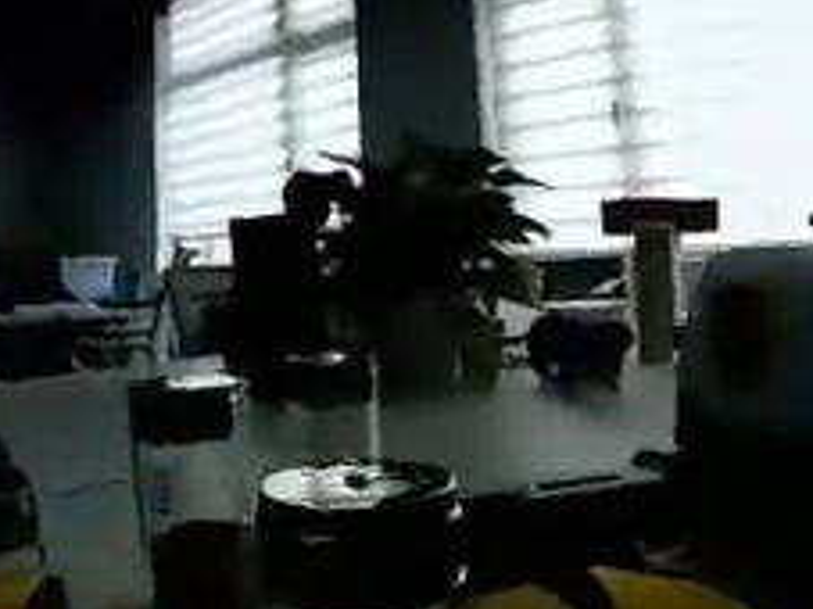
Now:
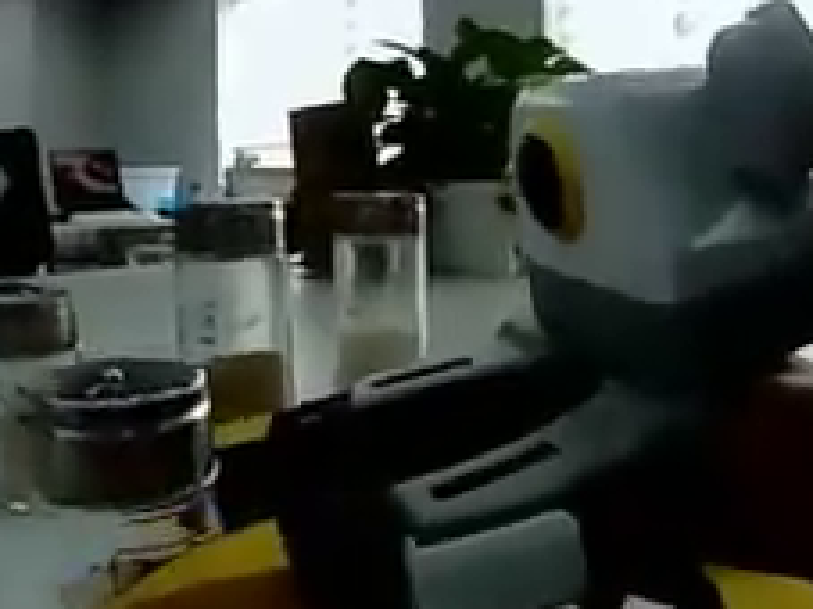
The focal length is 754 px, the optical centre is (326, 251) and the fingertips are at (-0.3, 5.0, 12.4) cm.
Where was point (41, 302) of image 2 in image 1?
[3, 499]
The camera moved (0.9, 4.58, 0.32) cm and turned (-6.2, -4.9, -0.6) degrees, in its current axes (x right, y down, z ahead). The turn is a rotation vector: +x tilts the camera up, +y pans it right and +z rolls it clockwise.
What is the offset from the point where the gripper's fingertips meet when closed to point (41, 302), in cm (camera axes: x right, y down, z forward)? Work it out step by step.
In image 1: (3, 499)
Lens distortion: too large to triangulate
Depth by eye ≈ 28.5 cm
Right of the camera ≈ -11.4 cm
Down from the camera ≈ 2.0 cm
From the fingertips = (right, down, depth) - fingertips = (-11.4, 2.0, 28.5) - (-0.3, 5.0, 12.4) = (-11.1, -3.0, 16.1) cm
Between the fingers? no
